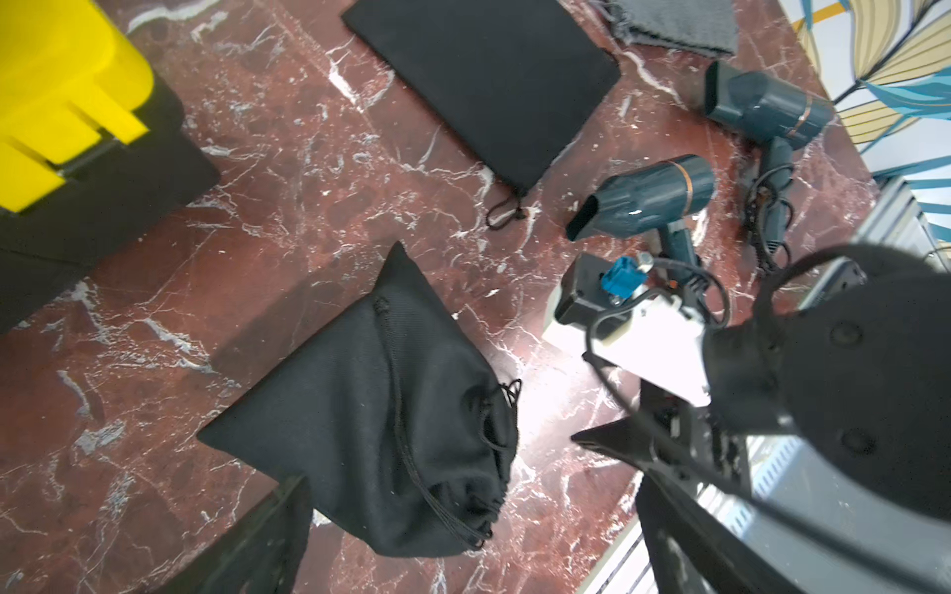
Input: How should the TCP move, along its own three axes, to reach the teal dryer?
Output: Right by 7.4 inches, up by 0.6 inches, forward by 11.4 inches
